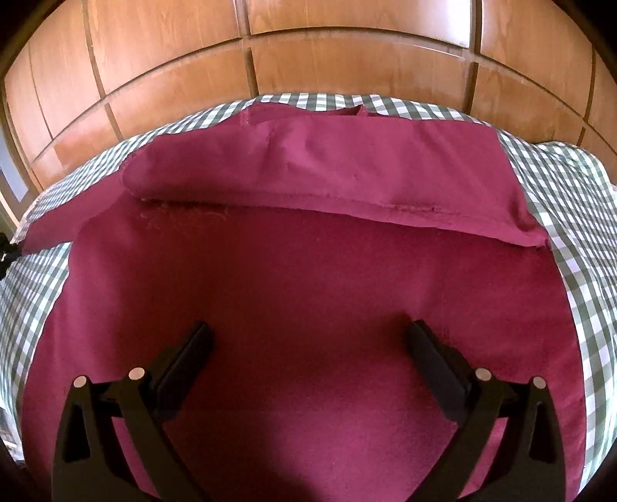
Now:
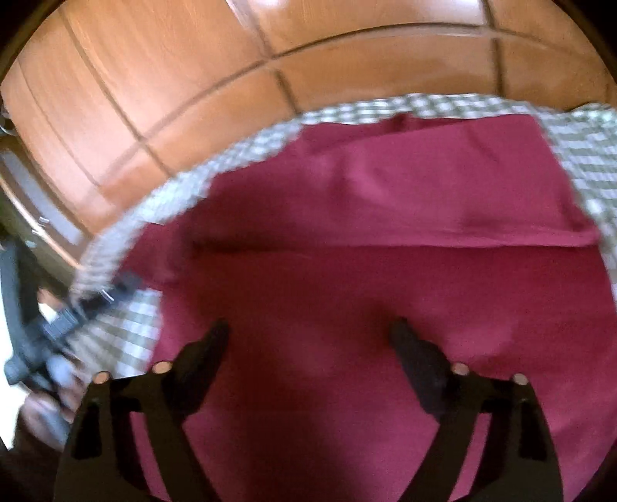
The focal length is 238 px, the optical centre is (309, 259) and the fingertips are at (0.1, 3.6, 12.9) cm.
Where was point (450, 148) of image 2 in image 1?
[397, 137]
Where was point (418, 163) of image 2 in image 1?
[360, 144]
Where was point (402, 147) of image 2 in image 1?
[346, 128]
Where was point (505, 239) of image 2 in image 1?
[442, 223]
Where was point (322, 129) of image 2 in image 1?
[272, 107]
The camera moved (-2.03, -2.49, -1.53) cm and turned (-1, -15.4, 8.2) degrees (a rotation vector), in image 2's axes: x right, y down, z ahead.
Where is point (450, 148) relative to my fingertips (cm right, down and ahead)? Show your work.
In image 1: (397, 137)
Lens distortion: noticeable, but triangulation still works here
Without the rotation = (397, 137) rotated by (1, 15.4, -8.2) degrees = (458, 96)
Shift in y = 96 - 148 = -52 px
Pixels from centre = 96 - 259 = -163 px
Depth = (focal length × move down - pixels from centre × move ahead) / shift = (238 × (-2.49) - (-163) × (-1.53)) / (-52) = (-592.62 - 249.39) / (-52) = -842.01 / (-52) = 16.2 cm
Right of the camera ≈ 12.2 cm
Down from the camera ≈ -9.6 cm
Offset = (right, down, depth) - fingertips = (12.2, -9.6, 16.2) - (0.1, 3.6, 12.9) = (12.1, -13.2, 3.3) cm
Would the fingertips close on that exact spot? no
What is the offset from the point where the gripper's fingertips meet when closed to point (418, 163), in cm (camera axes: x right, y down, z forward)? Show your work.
In image 1: (360, 144)
Lens distortion: noticeable, but triangulation still works here
Without the rotation = (360, 144) rotated by (1, 15.4, -8.2) degrees = (413, 116)
Shift in y = 116 - 163 = -47 px
Pixels from centre = 116 - 259 = -143 px
Depth = (focal length × move down - pixels from centre × move ahead) / shift = (238 × (-2.49) - (-143) × (-1.53)) / (-47) = (-592.62 - 218.79) / (-47) = -811.41 / (-47) = 17.3 cm
Right of the camera ≈ 9.2 cm
Down from the camera ≈ -8.1 cm
Offset = (right, down, depth) - fingertips = (9.2, -8.1, 17.3) - (0.1, 3.6, 12.9) = (9.1, -11.7, 4.4) cm
Would the fingertips close on that exact spot? no
